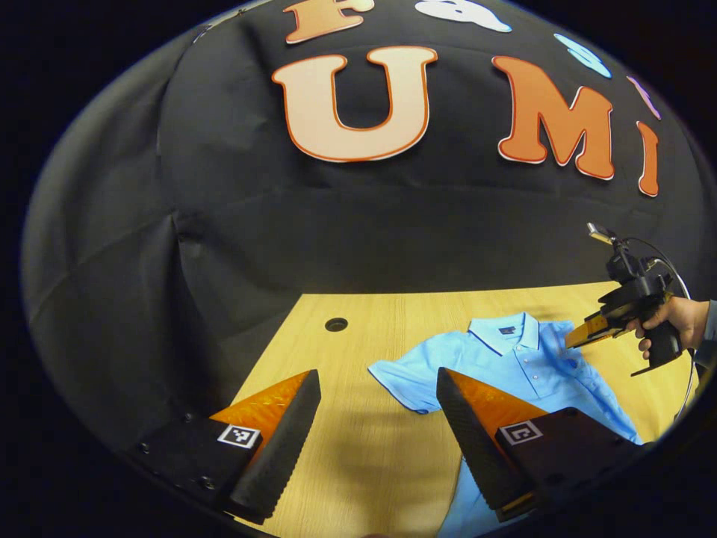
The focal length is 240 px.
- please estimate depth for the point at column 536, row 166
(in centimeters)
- 36.1 centimeters
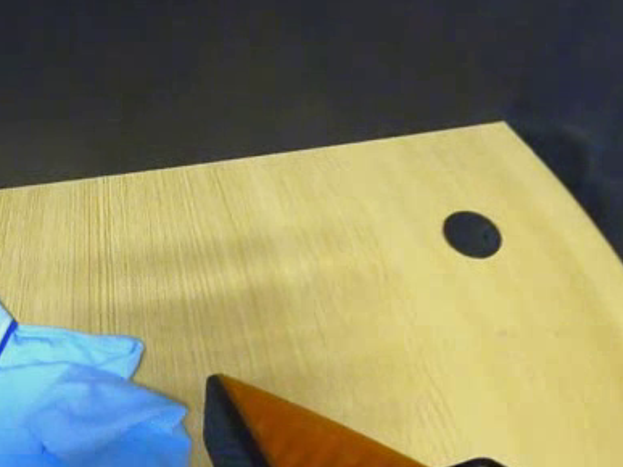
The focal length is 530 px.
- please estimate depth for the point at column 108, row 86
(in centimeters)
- 31.7 centimeters
